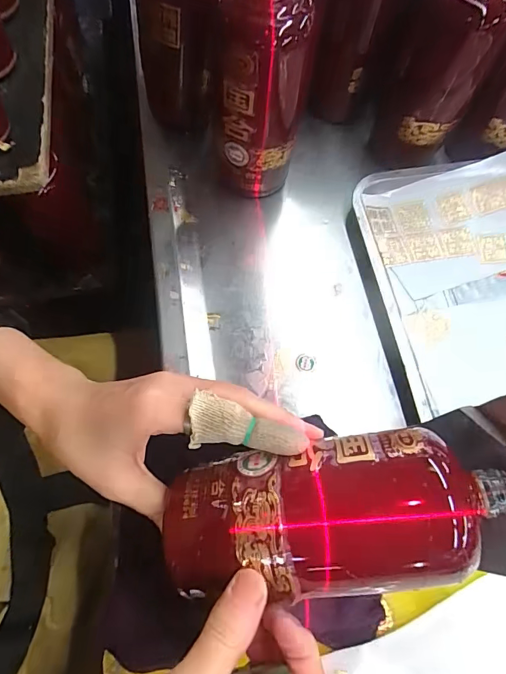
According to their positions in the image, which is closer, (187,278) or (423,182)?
(187,278)

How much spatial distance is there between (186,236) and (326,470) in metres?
0.279

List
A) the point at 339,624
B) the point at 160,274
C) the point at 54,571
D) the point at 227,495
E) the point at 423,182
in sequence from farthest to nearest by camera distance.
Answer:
the point at 423,182, the point at 160,274, the point at 54,571, the point at 339,624, the point at 227,495

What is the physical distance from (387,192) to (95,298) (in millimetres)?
409

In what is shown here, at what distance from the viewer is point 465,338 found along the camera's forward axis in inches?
15.25

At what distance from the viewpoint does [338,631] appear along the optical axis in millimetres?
272

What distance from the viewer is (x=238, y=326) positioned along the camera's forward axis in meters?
0.378

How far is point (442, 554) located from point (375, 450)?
0.061 m

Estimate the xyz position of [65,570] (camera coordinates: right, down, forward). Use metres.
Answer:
(-0.152, 0.191, 0.330)

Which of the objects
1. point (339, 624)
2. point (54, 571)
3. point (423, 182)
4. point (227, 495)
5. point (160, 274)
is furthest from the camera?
point (423, 182)

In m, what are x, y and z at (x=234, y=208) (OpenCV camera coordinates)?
(-0.019, -0.133, 0.428)

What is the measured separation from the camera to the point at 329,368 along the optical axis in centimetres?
36.7

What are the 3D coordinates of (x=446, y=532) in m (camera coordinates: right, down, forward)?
(0.100, 0.101, 0.209)

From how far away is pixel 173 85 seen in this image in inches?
16.68

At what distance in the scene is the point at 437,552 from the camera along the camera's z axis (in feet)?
0.685

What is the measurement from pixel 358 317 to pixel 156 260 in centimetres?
20.2

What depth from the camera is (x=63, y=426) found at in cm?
25.0

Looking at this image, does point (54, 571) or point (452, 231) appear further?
point (452, 231)

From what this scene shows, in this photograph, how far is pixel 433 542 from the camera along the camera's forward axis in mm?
209

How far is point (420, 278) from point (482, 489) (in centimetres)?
23.7

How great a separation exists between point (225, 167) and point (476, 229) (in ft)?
0.889

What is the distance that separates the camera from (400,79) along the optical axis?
1.391 ft

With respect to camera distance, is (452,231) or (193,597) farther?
(452,231)
